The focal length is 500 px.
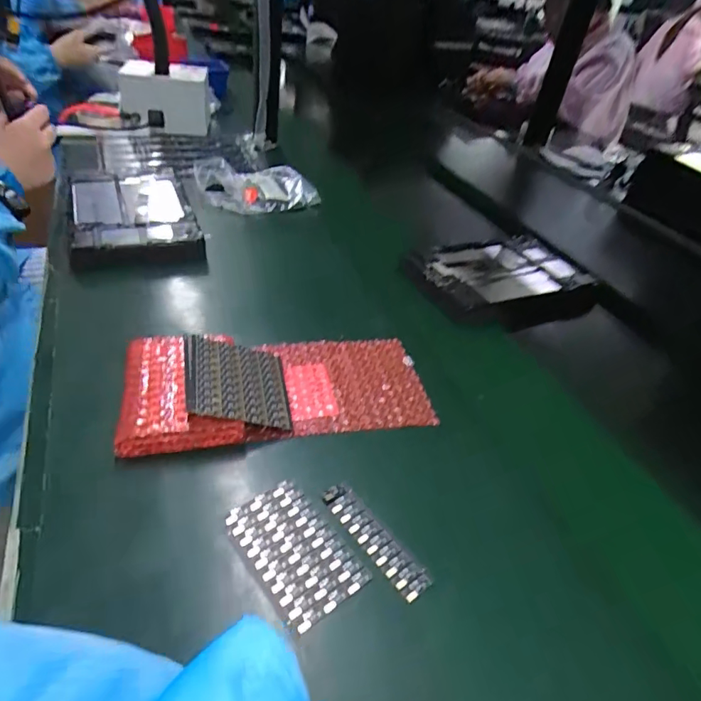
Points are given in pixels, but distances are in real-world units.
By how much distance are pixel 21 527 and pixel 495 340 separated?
0.540 m

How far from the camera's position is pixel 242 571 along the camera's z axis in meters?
0.334

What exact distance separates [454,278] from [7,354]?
604mm

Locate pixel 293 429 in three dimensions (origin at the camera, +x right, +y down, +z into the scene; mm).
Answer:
(-49, 68, 433)

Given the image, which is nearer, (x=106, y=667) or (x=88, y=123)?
(x=106, y=667)

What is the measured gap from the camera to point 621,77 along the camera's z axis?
158.6 cm

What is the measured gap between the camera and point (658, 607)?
752mm

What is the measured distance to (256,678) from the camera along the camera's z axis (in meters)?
0.226

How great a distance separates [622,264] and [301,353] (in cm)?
83.3

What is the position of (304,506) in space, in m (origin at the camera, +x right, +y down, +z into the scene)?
(-0.035, 0.118, 0.375)

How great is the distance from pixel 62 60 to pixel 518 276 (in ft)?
4.416

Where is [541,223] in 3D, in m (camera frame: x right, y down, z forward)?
(0.518, -0.344, 1.353)

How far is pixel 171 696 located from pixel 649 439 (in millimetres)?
845

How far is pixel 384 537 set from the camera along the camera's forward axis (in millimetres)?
360

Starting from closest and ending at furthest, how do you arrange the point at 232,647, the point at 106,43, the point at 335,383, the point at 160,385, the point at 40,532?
the point at 232,647 → the point at 40,532 → the point at 160,385 → the point at 335,383 → the point at 106,43

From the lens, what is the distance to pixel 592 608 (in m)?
0.778

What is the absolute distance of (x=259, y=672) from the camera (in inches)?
9.01

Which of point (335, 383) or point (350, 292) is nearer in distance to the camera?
point (335, 383)

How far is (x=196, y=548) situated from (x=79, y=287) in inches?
16.27

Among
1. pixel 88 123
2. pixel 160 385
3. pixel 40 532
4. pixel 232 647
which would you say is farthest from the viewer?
pixel 88 123

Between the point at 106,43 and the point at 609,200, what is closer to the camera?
the point at 609,200

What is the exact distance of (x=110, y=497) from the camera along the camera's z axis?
14.52 inches

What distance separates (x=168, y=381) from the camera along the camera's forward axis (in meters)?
0.429
